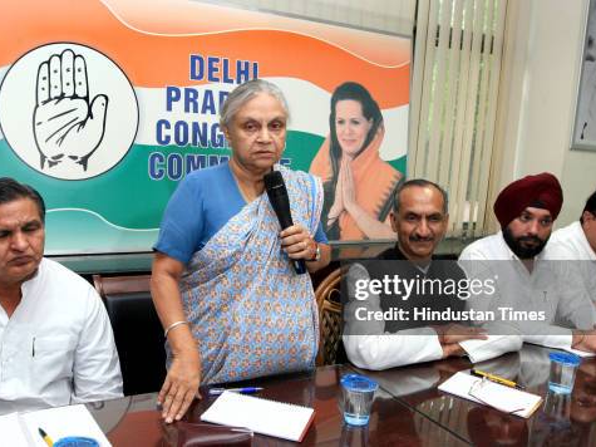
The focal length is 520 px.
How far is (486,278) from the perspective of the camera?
6.90 feet

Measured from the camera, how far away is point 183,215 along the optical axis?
1365 mm

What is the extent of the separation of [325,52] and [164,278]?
206 cm

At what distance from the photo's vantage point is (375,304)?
169cm

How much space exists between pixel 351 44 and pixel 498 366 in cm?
212

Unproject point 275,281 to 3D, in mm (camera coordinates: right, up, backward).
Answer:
(-63, -161, -1422)

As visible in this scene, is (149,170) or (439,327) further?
(149,170)

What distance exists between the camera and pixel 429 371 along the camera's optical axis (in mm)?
1514

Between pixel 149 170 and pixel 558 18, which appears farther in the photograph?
pixel 558 18

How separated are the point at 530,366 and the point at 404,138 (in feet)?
6.49

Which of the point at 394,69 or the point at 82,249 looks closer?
the point at 82,249

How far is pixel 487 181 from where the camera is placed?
3.81 metres

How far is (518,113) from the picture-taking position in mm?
3853

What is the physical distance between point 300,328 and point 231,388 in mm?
273

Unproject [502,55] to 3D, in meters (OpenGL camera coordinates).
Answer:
(1.44, 1.18, -3.74)

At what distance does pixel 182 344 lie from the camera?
123cm

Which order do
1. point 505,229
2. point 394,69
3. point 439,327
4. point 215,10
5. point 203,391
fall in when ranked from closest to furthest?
point 203,391 < point 439,327 < point 505,229 < point 215,10 < point 394,69

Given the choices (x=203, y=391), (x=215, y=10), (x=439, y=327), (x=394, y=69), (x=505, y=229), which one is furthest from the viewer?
(x=394, y=69)

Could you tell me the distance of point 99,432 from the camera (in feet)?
3.35

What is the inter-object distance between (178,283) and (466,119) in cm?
280

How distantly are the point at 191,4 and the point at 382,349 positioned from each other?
196 cm

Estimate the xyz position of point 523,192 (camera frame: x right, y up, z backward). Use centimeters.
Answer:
(90, 12, -212)

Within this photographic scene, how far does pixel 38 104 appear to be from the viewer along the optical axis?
88.6 inches
